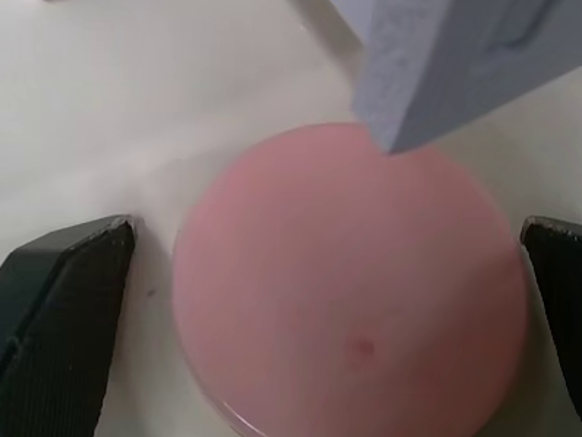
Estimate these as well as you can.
Prompt: Tell me how far into the scene the point at [365, 175] sits, measured from the camera. Give it in metres. Answer in JSON.
Response: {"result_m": 0.09}

Prompt: Depth-wise, the point at [19, 305] or the point at [279, 170]: which comes first? Answer in JSON.
Response: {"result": "point at [19, 305]"}

Prompt: How far from the point at [19, 305] is the point at [279, 170] (metres)? Answer in JSON.
Response: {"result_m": 0.04}

Prompt: Range to the point at [198, 223] (metres)? Answer in JSON.
Response: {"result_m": 0.09}

Prompt: Can you measure the point at [365, 175] to the point at [503, 384] (metres)? Answer in JSON.
Response: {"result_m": 0.04}

Prompt: depth of the point at [503, 384]
Give it in metres. Answer in JSON.
Response: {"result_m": 0.08}

